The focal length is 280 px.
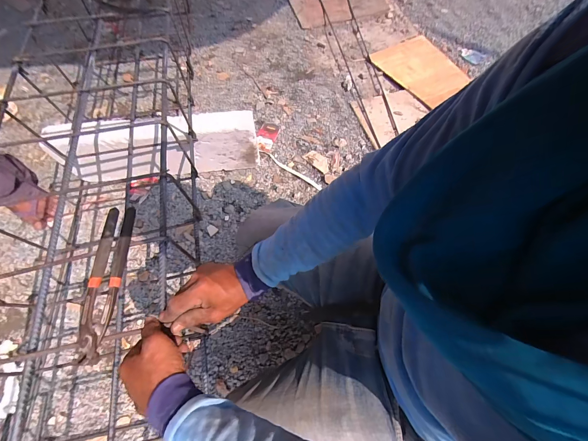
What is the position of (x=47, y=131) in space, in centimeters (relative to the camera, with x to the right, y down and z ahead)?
(-68.4, -24.7, 77.9)

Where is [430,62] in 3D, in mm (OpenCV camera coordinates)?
(582, -675, 1194)

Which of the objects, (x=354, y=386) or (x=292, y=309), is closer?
(x=354, y=386)

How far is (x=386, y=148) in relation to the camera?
0.32 meters

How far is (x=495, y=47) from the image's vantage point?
1253 millimetres

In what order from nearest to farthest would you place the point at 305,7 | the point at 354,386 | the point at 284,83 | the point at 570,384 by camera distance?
the point at 570,384 → the point at 354,386 → the point at 284,83 → the point at 305,7

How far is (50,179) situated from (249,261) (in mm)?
946

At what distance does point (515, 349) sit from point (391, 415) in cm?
36.8

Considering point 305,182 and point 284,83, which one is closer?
point 305,182

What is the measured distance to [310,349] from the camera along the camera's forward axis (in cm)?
50.1

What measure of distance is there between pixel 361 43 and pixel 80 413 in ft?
5.34

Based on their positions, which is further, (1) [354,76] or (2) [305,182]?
(1) [354,76]

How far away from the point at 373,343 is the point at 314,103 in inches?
36.59

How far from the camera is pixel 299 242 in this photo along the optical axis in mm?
383

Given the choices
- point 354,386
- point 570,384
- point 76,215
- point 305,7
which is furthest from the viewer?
point 305,7

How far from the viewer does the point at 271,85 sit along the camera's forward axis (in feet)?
3.72

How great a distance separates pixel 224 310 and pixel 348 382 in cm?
22.1

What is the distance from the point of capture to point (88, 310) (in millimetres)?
376

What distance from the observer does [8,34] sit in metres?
1.32

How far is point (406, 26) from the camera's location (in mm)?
1353

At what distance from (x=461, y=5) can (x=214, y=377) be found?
78.19 inches

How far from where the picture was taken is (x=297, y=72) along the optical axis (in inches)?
46.27

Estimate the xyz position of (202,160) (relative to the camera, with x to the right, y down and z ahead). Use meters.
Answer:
(-0.294, -0.191, 0.900)
